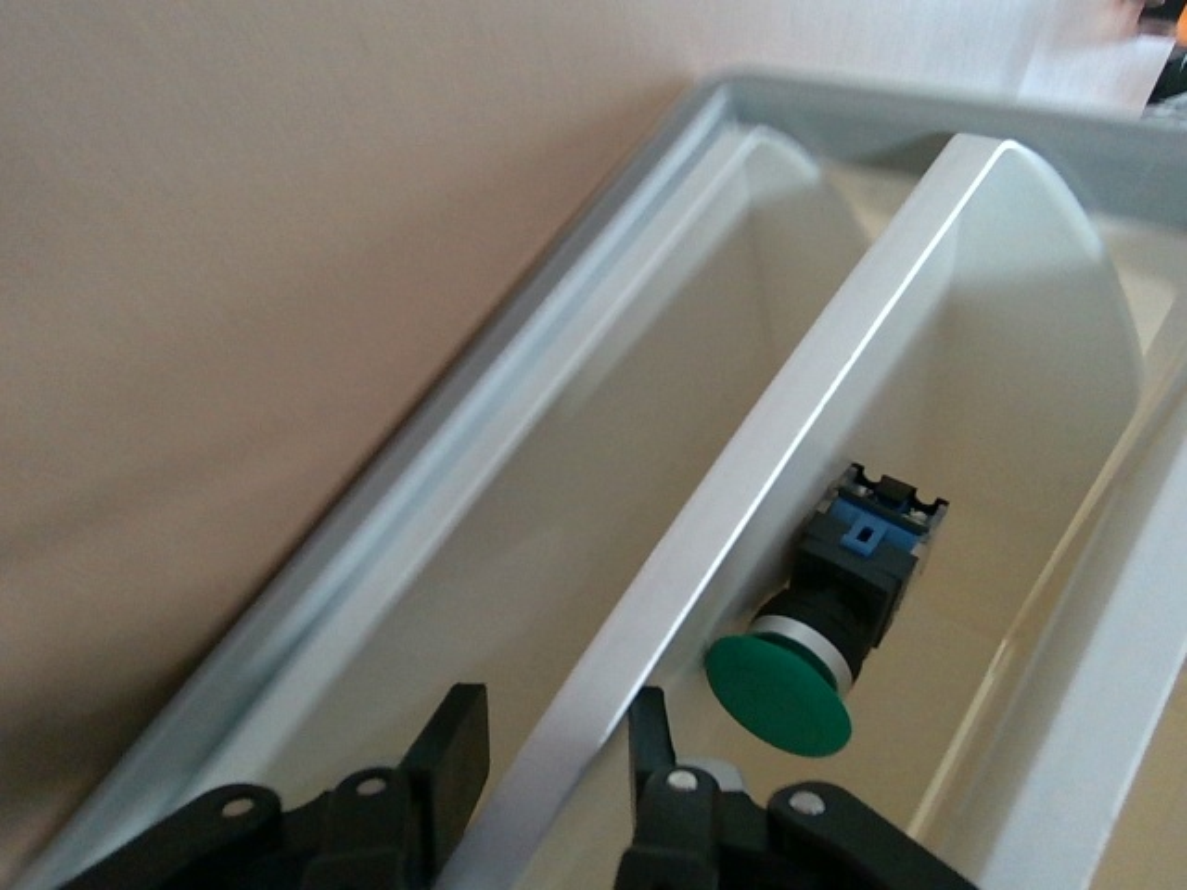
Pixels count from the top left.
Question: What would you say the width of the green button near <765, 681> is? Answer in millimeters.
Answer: roughly 38 mm

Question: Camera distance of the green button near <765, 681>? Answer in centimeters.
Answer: About 17.6 cm from the camera.

